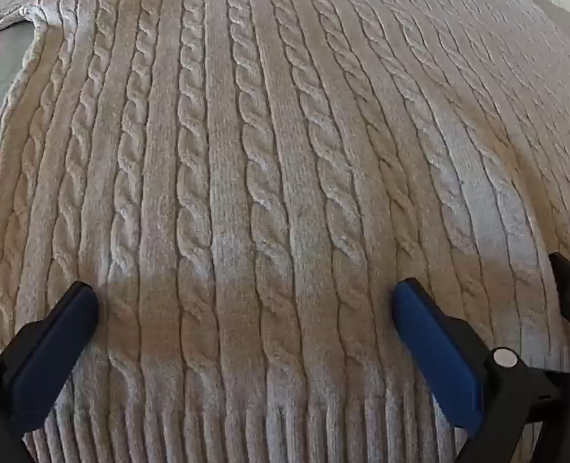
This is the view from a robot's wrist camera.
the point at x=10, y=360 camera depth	6.4 cm
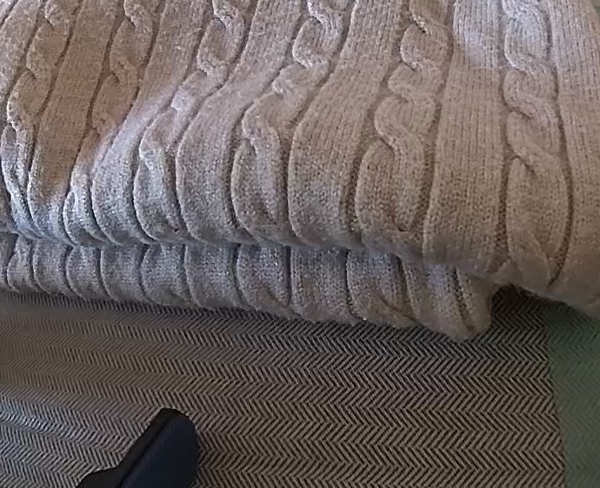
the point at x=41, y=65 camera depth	13.3 cm
